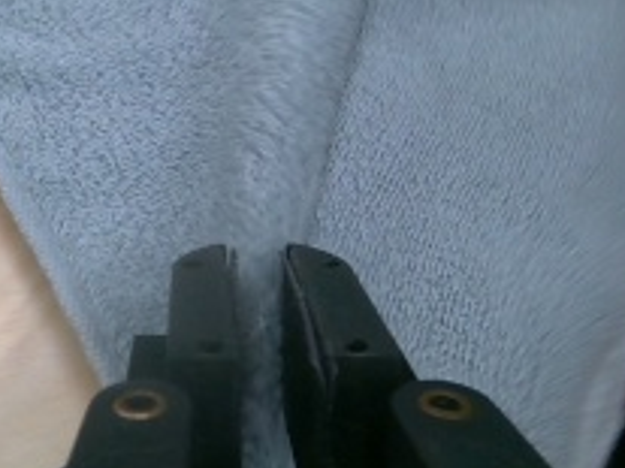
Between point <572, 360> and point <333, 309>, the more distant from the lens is point <572, 360>.
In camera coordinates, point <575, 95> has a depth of 17.6 cm.
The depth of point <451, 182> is 13.8 cm.
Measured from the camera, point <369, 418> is 7.5 cm away.
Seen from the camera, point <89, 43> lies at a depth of 13.2 cm.
